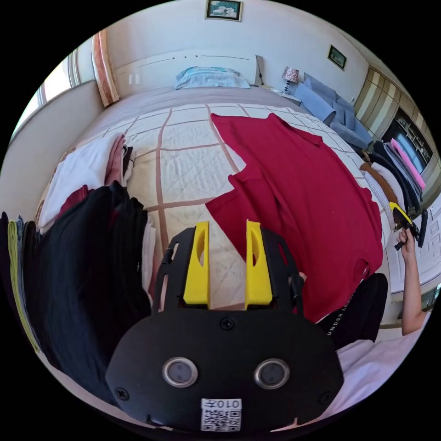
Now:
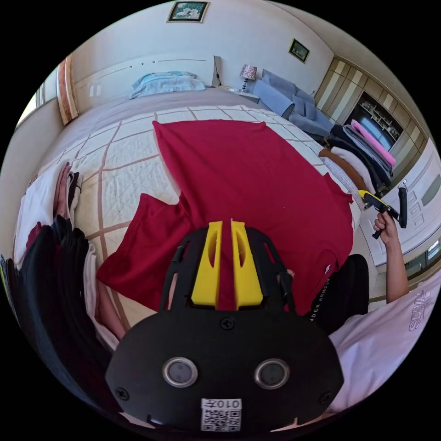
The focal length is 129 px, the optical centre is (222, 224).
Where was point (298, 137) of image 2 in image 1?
[342, 147]
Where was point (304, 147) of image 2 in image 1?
[347, 158]
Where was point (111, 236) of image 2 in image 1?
[173, 212]
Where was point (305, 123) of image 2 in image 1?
[345, 132]
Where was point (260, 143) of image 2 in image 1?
[310, 148]
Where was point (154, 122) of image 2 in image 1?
[208, 113]
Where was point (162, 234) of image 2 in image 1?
[230, 218]
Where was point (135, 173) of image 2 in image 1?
[197, 157]
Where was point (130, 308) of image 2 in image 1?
hidden
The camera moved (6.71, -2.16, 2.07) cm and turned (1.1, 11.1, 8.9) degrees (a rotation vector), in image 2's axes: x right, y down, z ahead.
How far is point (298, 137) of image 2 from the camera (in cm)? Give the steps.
In image 1: (342, 147)
Lens distortion: too large to triangulate
Depth ≈ 56.2 cm
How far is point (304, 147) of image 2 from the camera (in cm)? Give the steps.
In image 1: (347, 158)
Lens distortion: too large to triangulate
Depth ≈ 50.8 cm
